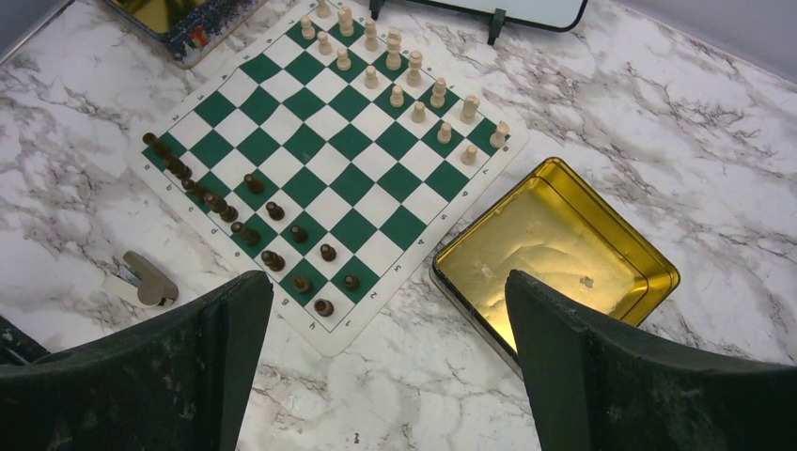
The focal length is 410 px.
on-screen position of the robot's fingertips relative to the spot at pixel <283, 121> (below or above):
Below.
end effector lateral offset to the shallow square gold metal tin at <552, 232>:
Right: 168 mm.
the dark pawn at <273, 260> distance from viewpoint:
398 mm.
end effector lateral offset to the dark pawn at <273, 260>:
Left: 119 mm.
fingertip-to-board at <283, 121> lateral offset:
Left: 129 mm.
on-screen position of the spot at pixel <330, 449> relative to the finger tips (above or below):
Below.
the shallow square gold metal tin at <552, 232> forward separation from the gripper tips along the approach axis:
196 mm.
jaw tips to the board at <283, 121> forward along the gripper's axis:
314 mm.
